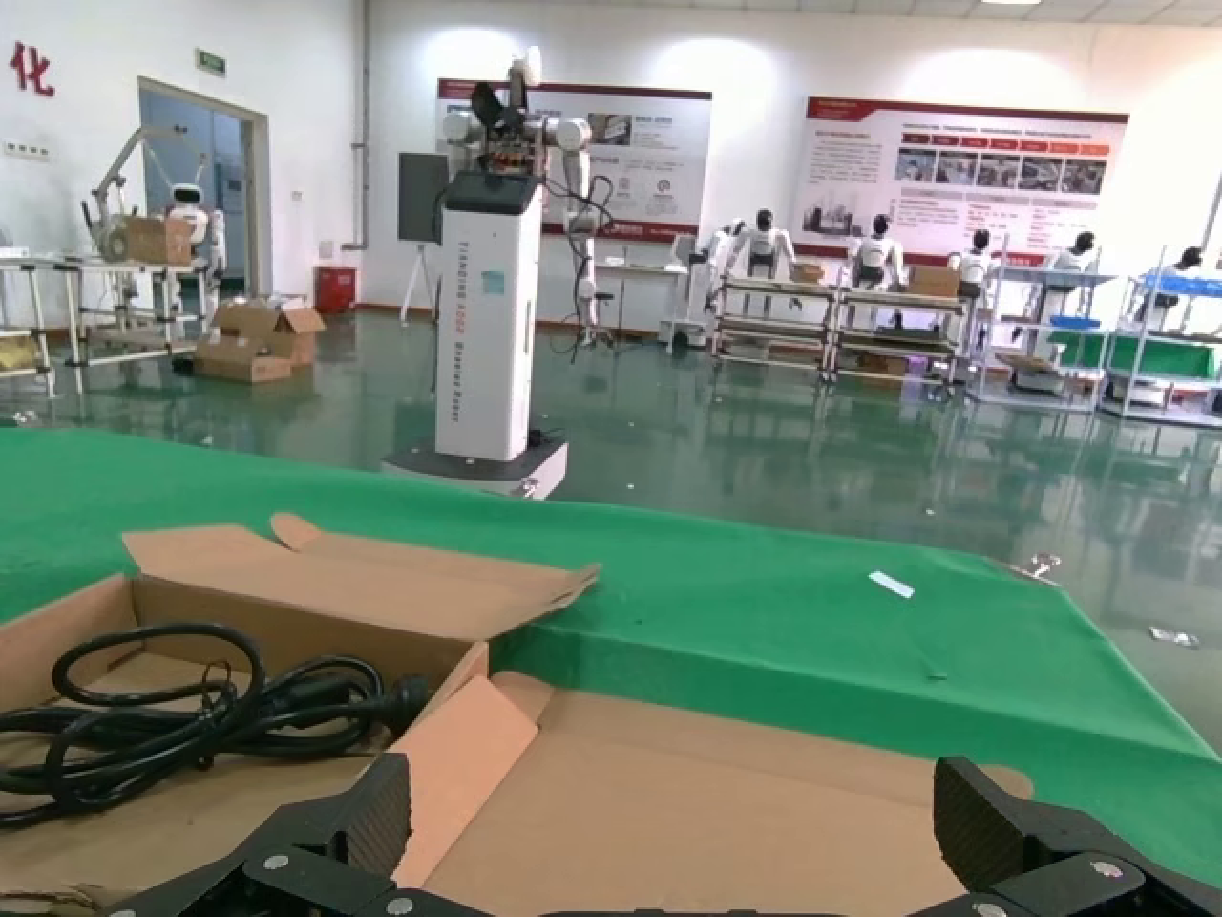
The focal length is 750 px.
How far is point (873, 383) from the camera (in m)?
5.836
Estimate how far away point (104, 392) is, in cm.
422.2
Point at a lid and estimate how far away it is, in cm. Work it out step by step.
Pixel: (422, 591)
Opposite edges: (125, 535), (556, 609)
Size in pixels = sqrt((556 - 125)^2 + (609 - 535)^2) = 437 px
Actual size ≈ 32.2 cm
Distance = focal length * actual size / size in pixels = 750 * 32.2 / 437 = 55.3 cm
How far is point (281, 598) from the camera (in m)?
0.473
